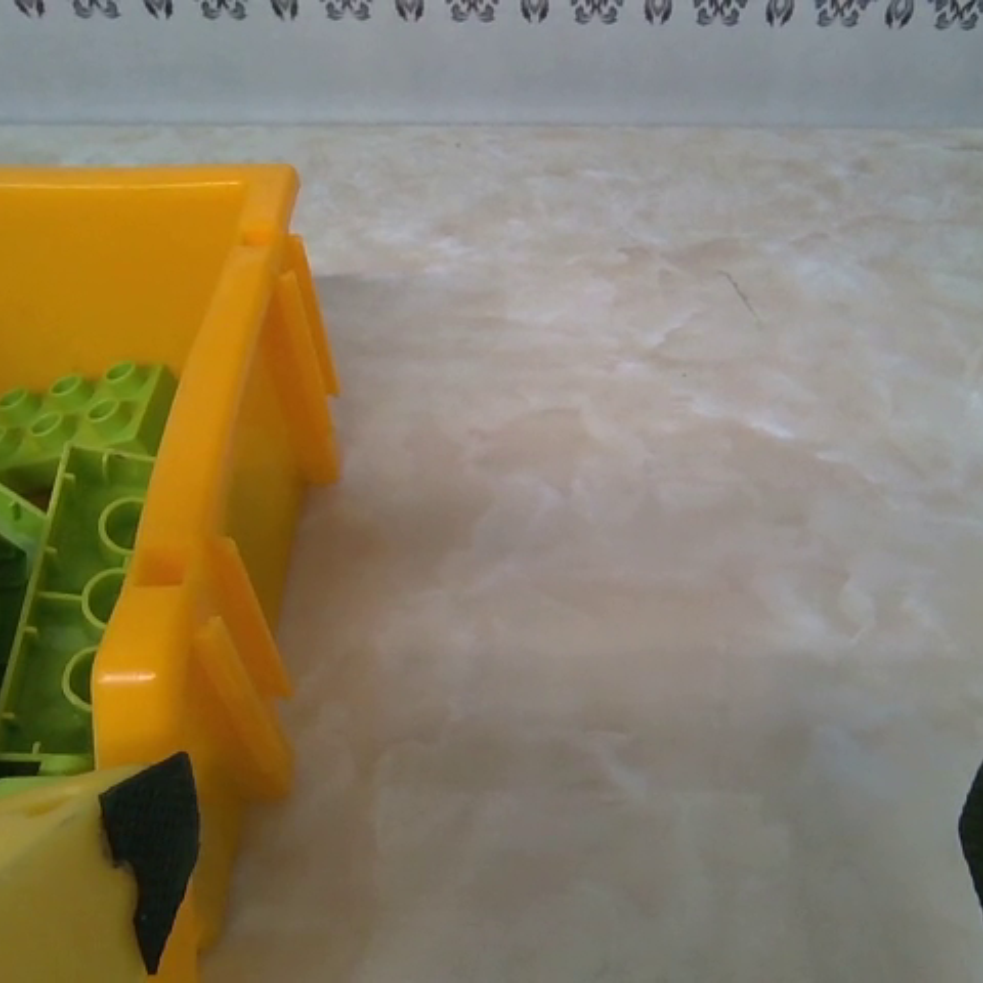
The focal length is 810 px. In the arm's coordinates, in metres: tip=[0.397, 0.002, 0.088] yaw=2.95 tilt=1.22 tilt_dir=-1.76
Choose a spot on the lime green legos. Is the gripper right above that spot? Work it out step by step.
Lime green legos: at (62, 553)
Spot straight below the gripper: (574, 978)
Offset right in the picture ≈ -0.108 m
Offset up in the picture ≈ 0.071 m
Picture right, in the arm's axes = (cos(yaw), sin(yaw)) = (cos(2.95), sin(2.95)) = (-0.982, 0.190)
Picture up, in the arm's axes = (-sin(yaw), cos(yaw)) = (-0.190, -0.982)
Move = offset right * picture right + offset up * picture up = -0.108 * (-0.982, 0.190) + 0.071 * (-0.190, -0.982) = (0.093, -0.090) m
New position = tip + move = (0.397, 0.002) + (0.093, -0.090) = (0.490, -0.088) m
Distance to move = sqrt(0.093^2 + (-0.090)^2) = 0.129 m
Lined up (within 0.02 m)? 0.129 >= 0.02, so no
